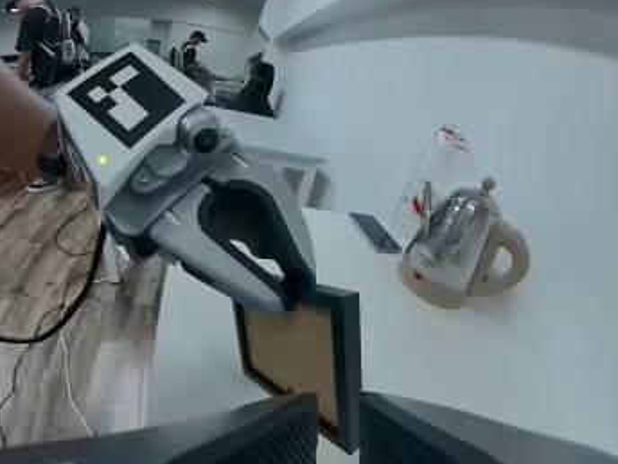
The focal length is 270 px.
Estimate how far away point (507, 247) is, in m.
0.426
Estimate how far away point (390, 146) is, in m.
0.899
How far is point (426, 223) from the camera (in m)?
0.512
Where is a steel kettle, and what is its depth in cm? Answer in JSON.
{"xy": [446, 263], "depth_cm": 46.9}
